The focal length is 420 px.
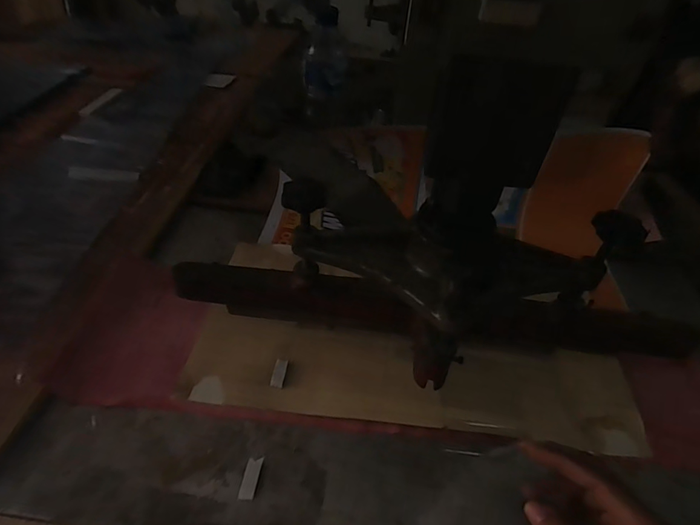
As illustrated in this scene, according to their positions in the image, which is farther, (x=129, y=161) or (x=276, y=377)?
(x=129, y=161)

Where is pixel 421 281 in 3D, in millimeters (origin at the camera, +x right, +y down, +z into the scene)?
(56, 15, 330)

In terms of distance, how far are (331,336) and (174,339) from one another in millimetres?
167

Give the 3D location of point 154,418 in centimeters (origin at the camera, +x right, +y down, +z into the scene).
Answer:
(-17.9, 14.3, 38.1)

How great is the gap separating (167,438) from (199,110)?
636 mm

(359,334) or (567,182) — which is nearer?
(359,334)

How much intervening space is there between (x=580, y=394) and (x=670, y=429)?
0.09m

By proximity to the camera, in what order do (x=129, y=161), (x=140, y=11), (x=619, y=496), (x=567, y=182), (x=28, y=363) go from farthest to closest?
(x=140, y=11)
(x=129, y=161)
(x=567, y=182)
(x=28, y=363)
(x=619, y=496)

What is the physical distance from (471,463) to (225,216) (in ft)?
1.51

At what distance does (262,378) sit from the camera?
41.5cm

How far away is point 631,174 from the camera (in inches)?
20.65

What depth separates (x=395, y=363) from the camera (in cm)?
43.3

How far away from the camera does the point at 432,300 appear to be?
31.6 cm

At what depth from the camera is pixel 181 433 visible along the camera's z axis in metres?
0.37

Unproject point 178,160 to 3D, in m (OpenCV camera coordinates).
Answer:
(-0.281, -0.167, 0.684)

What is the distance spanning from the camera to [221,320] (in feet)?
1.51

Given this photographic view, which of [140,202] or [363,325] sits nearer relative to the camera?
[363,325]

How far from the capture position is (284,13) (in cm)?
156.4

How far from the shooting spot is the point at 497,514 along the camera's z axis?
13.21 inches

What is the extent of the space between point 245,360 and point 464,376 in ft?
0.73

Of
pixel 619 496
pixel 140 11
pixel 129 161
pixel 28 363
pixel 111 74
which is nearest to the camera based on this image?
pixel 619 496

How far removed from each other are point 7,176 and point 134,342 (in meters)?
0.45

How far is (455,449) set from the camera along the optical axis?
36.4cm
